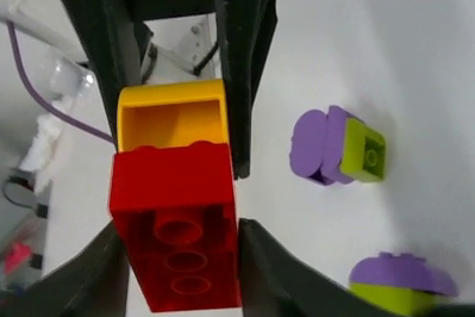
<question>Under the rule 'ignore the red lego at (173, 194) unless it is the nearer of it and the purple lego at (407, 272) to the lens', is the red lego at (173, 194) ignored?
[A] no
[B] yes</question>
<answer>[A] no</answer>
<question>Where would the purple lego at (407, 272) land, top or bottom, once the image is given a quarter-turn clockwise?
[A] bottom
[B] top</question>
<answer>[A] bottom</answer>
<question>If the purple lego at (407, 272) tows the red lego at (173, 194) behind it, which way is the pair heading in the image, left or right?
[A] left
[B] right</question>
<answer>[B] right</answer>
